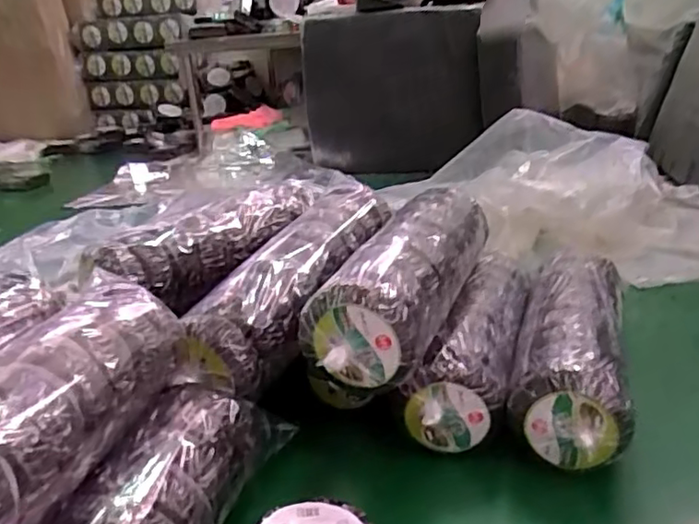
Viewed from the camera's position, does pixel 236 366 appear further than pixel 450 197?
No

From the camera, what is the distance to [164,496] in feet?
2.673

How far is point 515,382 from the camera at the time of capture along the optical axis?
106.1 centimetres

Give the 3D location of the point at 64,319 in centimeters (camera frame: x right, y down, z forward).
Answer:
(-41.6, 8.4, 92.9)

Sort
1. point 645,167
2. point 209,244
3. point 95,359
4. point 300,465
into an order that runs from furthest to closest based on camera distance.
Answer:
point 645,167, point 209,244, point 300,465, point 95,359

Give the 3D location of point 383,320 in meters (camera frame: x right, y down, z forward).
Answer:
(0.050, 0.087, 0.952)

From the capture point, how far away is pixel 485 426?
1.062 metres

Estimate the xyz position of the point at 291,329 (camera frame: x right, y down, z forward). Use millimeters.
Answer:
(-104, 122, 1146)

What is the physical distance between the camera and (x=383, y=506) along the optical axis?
107.2cm

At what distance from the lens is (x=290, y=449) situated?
45.58 inches

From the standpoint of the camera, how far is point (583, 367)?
3.317 ft

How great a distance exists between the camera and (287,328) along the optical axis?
114.0 cm

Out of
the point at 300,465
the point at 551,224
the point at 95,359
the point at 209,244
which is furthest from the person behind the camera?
the point at 551,224

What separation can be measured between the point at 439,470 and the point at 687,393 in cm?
70.3

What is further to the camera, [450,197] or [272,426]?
[450,197]

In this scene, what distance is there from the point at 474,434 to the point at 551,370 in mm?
169

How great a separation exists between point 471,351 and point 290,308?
0.325m

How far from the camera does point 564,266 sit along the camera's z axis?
4.615ft

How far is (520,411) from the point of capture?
1059 millimetres

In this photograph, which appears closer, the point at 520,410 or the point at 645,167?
the point at 520,410

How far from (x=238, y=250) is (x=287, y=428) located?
1.401 ft

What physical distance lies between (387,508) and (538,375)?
335mm

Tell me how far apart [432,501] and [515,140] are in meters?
1.848
